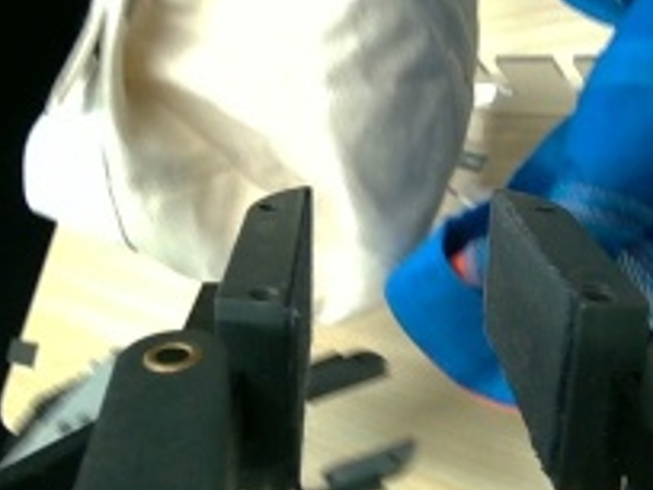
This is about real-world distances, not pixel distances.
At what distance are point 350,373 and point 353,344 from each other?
0.369 feet

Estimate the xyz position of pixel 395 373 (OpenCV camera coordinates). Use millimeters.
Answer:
(39, 71, 394)

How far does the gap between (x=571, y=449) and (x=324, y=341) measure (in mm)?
352

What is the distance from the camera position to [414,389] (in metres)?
0.385

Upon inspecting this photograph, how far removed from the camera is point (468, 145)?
0.394 meters

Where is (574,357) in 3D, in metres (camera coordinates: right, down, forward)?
(0.027, 0.012, 0.076)

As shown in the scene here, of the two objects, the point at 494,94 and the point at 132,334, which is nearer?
the point at 494,94

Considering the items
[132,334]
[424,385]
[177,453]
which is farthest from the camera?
[132,334]

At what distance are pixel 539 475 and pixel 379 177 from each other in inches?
7.39

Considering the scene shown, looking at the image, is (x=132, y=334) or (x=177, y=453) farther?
(x=132, y=334)

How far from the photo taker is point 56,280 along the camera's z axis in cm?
63.7

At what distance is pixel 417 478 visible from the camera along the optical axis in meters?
0.372

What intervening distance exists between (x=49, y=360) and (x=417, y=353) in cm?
36.9

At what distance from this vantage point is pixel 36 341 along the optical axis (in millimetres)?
632

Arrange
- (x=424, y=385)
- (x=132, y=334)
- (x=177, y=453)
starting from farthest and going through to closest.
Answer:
(x=132, y=334), (x=424, y=385), (x=177, y=453)

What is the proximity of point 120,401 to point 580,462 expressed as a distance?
0.171 ft

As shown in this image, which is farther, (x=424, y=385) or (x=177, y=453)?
(x=424, y=385)

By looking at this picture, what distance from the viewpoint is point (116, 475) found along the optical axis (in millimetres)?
56

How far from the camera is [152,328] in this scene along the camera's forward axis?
0.536 metres

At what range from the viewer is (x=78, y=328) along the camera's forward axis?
59.7cm

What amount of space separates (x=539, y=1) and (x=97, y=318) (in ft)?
1.372

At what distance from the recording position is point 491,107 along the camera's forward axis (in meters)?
0.390

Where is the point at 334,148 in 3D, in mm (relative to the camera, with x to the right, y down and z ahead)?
(3, -31, 219)
